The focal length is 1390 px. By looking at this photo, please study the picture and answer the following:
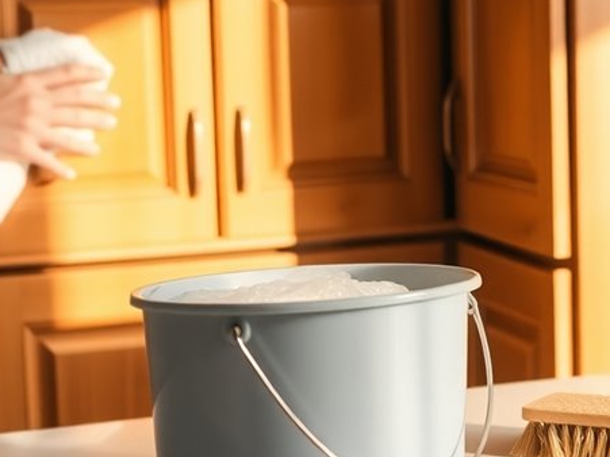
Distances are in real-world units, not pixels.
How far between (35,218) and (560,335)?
725 mm

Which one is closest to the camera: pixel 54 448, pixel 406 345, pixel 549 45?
pixel 406 345

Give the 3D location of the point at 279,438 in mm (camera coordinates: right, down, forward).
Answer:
(-12, 97, 646)

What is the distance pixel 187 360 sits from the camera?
2.16ft

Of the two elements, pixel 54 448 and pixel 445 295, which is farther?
pixel 54 448

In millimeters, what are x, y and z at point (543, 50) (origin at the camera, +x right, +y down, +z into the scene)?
(307, -230, 1772)

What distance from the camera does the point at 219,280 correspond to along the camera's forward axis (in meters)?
0.74

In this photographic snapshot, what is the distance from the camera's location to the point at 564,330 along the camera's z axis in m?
1.79

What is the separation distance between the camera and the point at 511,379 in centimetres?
196

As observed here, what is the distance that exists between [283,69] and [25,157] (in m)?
0.38

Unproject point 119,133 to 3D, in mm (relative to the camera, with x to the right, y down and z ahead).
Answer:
(-255, -132, 1938)

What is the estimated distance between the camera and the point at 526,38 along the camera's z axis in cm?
183

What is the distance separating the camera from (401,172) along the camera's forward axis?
6.75 feet

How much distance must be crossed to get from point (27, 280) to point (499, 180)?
66cm

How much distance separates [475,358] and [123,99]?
62 centimetres

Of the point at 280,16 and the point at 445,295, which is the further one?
the point at 280,16

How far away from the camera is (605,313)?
1.78 m

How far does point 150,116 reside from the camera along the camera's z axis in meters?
1.95

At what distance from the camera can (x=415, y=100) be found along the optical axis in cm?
205

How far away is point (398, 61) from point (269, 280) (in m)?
1.33

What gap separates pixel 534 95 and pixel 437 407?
1.19 m

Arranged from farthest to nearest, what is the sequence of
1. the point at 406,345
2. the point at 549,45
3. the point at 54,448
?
the point at 549,45, the point at 54,448, the point at 406,345
